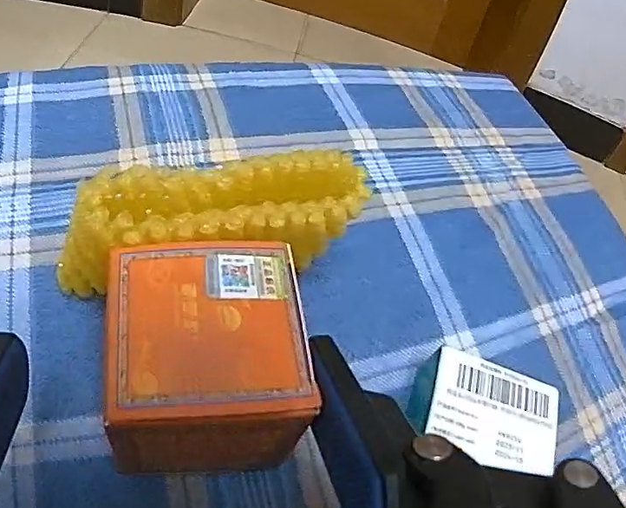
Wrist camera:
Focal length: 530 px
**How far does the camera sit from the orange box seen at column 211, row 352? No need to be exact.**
Looks like 4 inches.

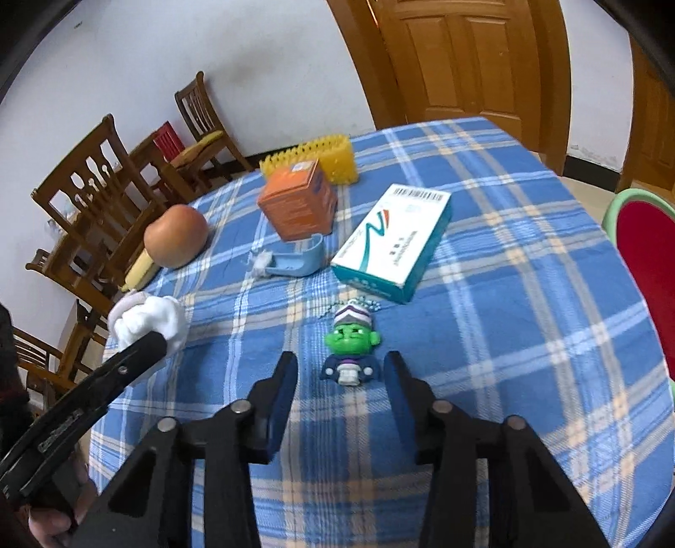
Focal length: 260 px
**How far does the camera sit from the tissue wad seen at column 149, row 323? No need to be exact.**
Looks like 5 inches.

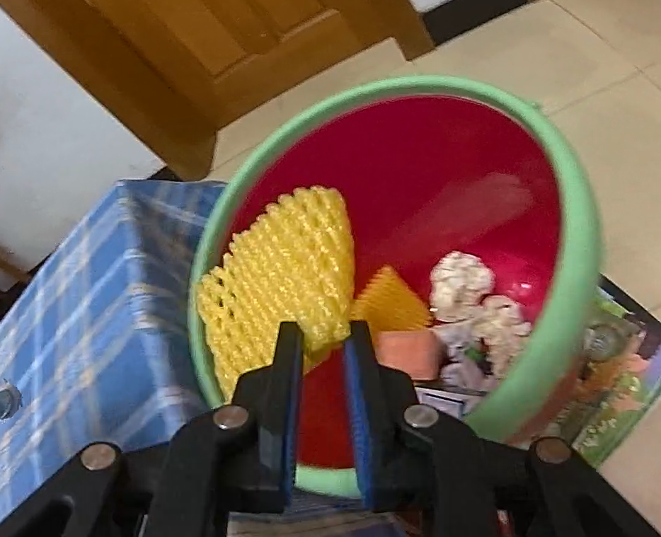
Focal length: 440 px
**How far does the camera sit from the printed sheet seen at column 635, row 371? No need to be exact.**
Looks like 13 inches.

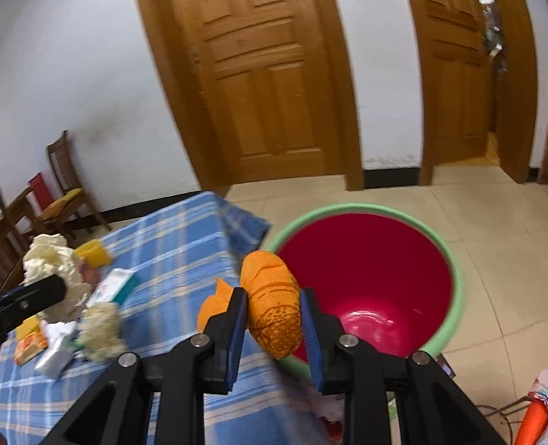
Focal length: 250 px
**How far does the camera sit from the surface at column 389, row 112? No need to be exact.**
Looks like 41 inches.

